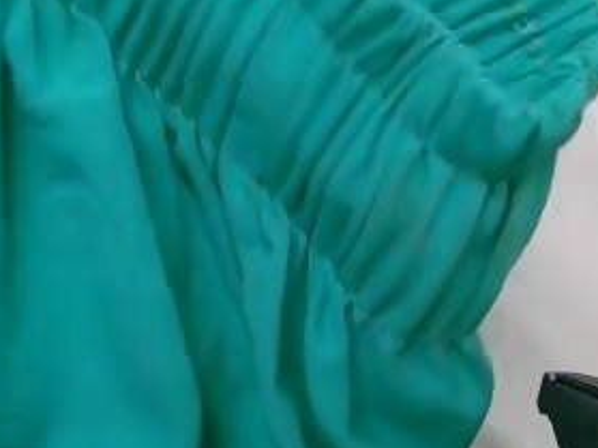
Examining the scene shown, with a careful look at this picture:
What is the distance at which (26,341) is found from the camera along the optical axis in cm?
9.7

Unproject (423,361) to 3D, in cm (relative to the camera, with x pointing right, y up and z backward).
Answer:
(1.4, -1.6, -10.1)

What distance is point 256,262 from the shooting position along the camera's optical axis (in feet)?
0.328

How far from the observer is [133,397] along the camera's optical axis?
95 millimetres

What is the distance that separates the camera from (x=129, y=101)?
10.3cm

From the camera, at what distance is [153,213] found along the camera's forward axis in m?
0.102

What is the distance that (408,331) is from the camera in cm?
10.0

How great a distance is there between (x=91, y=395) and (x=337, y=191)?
3.7 centimetres

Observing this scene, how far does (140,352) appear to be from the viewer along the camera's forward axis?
0.317ft

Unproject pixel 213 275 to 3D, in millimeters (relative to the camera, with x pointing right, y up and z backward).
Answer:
(-10, -6, -102)

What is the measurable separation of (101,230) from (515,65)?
1.98 inches

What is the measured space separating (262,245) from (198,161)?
0.013m

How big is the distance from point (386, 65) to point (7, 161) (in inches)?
1.82

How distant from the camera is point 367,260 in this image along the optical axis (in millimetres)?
99

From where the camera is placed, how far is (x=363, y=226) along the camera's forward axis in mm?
99

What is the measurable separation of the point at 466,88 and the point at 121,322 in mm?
46

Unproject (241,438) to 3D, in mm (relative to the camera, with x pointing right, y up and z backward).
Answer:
(-7, -26, -99)
